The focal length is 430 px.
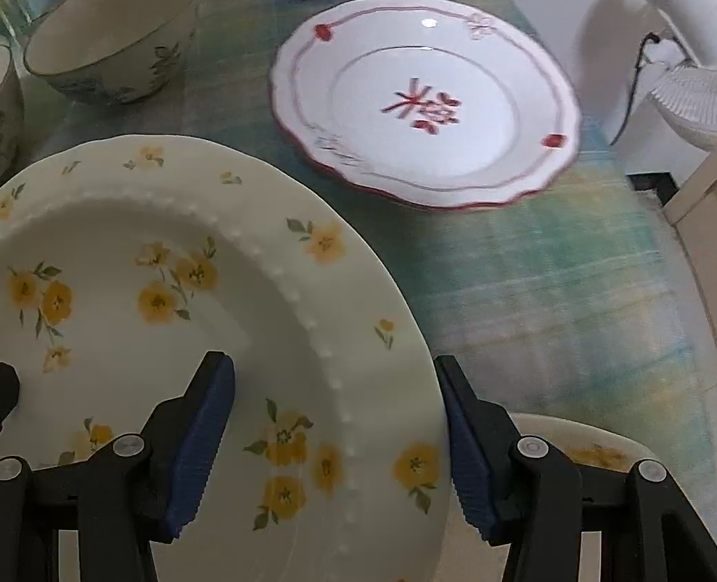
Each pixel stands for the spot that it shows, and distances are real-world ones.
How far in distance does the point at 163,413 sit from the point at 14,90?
0.835ft

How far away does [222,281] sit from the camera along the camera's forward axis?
122 millimetres

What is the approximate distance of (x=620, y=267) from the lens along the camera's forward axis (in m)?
0.209

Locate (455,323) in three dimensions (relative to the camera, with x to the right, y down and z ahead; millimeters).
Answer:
(46, 15, 197)

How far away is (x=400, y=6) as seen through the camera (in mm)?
242

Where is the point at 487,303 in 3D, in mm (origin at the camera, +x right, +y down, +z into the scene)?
(63, 7, 201)

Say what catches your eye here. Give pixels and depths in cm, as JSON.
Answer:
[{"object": "red-trimmed plate", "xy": [426, 102], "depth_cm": 23.9}]

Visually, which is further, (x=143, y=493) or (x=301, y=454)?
(x=301, y=454)

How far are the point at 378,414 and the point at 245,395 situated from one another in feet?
0.140

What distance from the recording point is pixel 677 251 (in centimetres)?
103.2

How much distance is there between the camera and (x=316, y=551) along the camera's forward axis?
92 mm

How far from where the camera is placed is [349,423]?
9.9 cm

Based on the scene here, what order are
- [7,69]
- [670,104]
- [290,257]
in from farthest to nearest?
[670,104]
[7,69]
[290,257]

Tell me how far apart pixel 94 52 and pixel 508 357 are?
1.073 feet

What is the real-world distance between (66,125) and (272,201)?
9.62 inches

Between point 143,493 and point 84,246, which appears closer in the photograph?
point 143,493

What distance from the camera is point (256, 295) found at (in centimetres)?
11.7

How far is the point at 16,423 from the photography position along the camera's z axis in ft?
0.374
